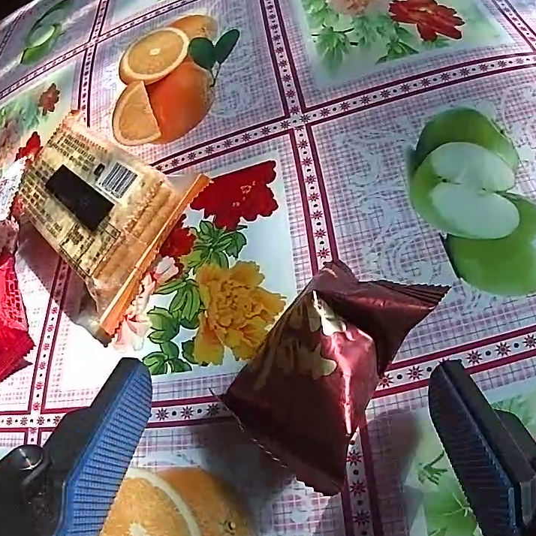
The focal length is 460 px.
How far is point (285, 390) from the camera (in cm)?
11.6
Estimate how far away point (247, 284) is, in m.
0.173
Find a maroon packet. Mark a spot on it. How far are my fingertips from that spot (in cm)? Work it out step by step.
Where the fingertips would meet: at (292, 369), depth ~ 12.9 cm
Maroon packet: at (302, 396), depth ~ 11.3 cm
Ahead = object depth - fingertip depth = 11.3 - 12.9 = -1.6 cm
Right of the fingertips ~ 0.2 cm
Down from the fingertips ~ 0.3 cm
Straight-line distance = sqrt(ahead**2 + right**2 + down**2) = sqrt((-1.6)**2 + 0.2**2 + 0.3**2) = 1.6 cm
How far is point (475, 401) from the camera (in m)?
0.090
